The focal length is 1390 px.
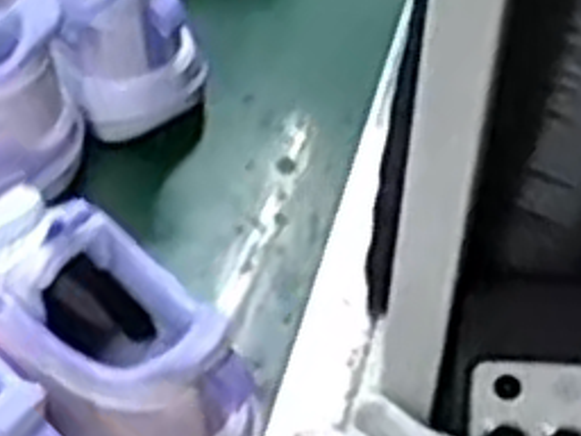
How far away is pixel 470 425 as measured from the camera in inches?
20.58

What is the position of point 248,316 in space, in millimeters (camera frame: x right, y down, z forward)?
(-19, 43, 613)

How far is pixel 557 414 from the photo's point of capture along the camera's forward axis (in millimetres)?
524

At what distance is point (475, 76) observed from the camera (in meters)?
0.411

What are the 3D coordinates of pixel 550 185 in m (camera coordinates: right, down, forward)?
(0.091, -0.012, 0.514)

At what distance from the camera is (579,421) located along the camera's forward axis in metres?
0.525

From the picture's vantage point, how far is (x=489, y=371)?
1.699 ft

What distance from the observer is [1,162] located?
2.039 ft

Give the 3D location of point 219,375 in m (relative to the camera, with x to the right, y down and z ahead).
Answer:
(-0.025, 0.055, 0.493)

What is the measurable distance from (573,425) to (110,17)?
27.3 cm

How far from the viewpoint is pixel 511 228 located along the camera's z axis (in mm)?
517

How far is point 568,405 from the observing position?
1.719 feet

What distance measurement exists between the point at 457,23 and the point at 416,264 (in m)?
0.110

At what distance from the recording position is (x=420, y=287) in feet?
1.603

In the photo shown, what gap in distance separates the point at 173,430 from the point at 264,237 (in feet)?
0.513
